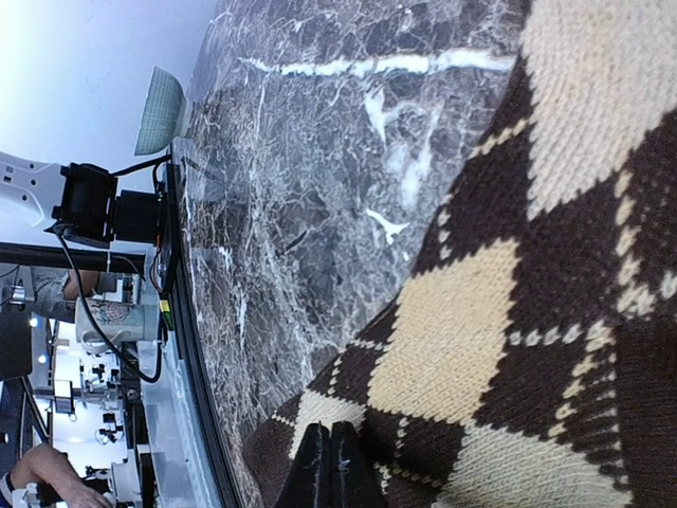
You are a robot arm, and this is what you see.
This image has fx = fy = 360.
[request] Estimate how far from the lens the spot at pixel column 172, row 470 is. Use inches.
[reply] 14.0 inches
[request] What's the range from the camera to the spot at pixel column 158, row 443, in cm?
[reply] 46.5 centimeters
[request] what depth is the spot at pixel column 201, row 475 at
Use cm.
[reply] 23.4 centimeters
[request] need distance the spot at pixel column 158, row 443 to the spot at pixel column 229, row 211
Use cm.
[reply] 45.1 centimeters
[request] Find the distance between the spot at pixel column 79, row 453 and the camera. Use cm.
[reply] 245.2 centimeters
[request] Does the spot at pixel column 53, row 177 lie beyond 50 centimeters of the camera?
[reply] No
